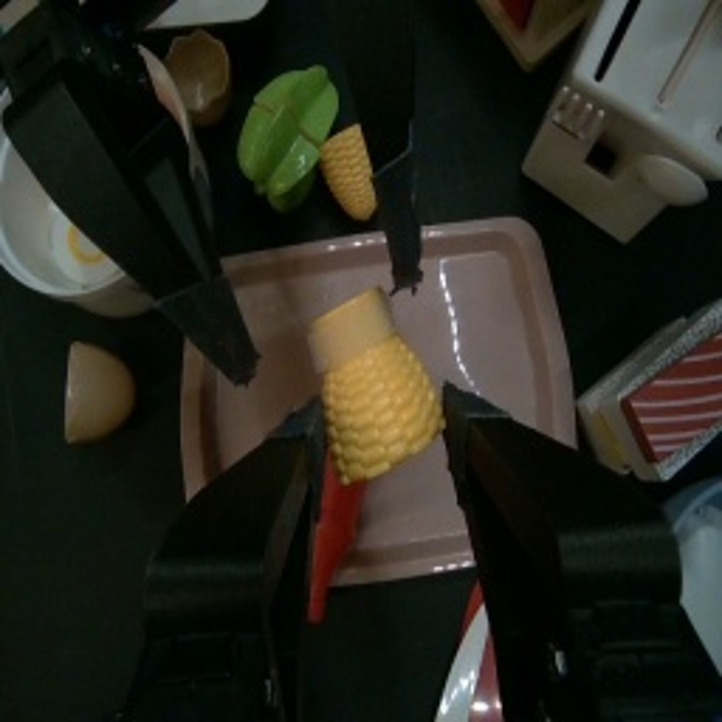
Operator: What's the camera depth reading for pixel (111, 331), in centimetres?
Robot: Somewhere near 28.8 cm.
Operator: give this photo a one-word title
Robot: playfood
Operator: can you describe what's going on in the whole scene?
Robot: black gripper fingers are around a piece of yellow toy corn above a pinkish tray on a dark surface. around the tray are other toy food pieces, a white toaster and a white pot. the lighting is fairly dim.
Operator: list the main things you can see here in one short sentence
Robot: there's a pinkish tray, yellow toy corn pieces, a green leafy-looking toy, eggshell-like halves, a white toaster, a white pot and black gripper fingers.
